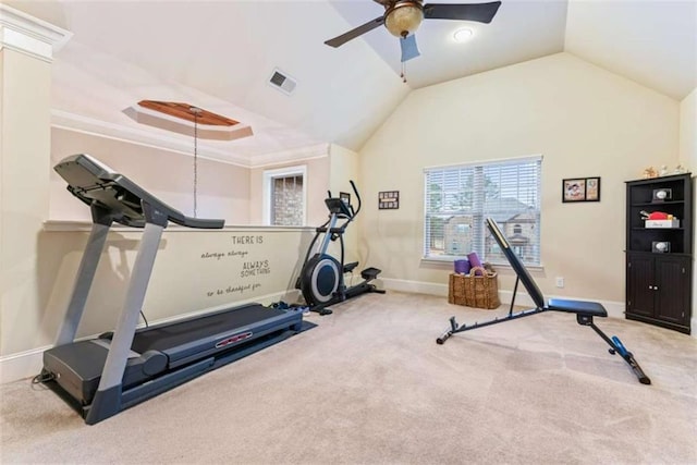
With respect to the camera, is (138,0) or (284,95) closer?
(138,0)

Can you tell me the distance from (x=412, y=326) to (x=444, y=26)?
342cm

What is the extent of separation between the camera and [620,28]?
3.00 metres

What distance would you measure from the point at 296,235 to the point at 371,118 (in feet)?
7.68

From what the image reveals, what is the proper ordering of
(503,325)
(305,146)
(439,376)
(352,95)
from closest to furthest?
(439,376) → (503,325) → (352,95) → (305,146)

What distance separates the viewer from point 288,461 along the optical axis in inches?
56.1

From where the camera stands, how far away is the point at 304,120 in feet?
14.6

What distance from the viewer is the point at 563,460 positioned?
1.44 metres

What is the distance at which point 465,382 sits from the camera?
2.17 metres

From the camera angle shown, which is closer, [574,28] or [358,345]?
[358,345]

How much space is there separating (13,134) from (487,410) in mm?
3606

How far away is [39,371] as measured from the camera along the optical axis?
2207 millimetres

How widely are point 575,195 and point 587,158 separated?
47cm

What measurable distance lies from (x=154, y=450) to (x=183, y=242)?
2018mm

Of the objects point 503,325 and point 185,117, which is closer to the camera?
point 503,325

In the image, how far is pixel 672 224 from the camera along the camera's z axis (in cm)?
317

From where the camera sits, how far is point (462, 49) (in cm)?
399

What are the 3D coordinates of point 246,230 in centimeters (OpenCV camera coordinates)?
(-125, -3, 379)

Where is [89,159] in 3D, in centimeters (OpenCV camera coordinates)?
(-147, -41, 175)

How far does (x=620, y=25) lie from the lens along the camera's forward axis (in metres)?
2.96

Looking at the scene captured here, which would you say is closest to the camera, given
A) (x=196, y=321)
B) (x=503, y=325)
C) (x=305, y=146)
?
(x=196, y=321)

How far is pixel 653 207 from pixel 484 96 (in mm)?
2499

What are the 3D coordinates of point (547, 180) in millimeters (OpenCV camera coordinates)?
(2671, -703, 4133)
